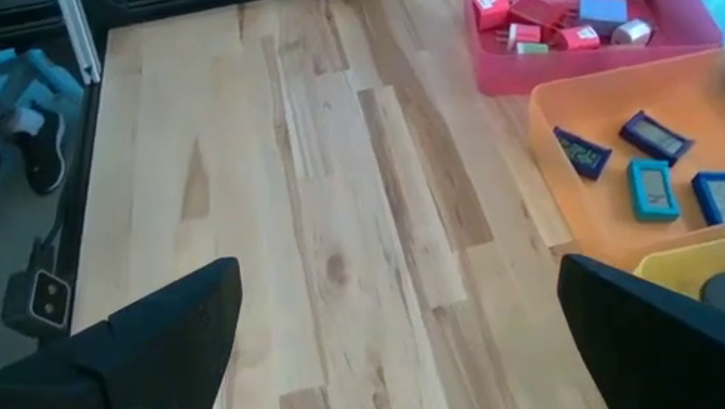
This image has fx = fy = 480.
The point at (557, 83) or the point at (61, 24), which one's closer?
The point at (557, 83)
How much more distant than the point at (243, 396) is the point at (431, 39)?
21.8 centimeters
What's the camera depth reading for the point at (494, 341)?
40.8 centimeters
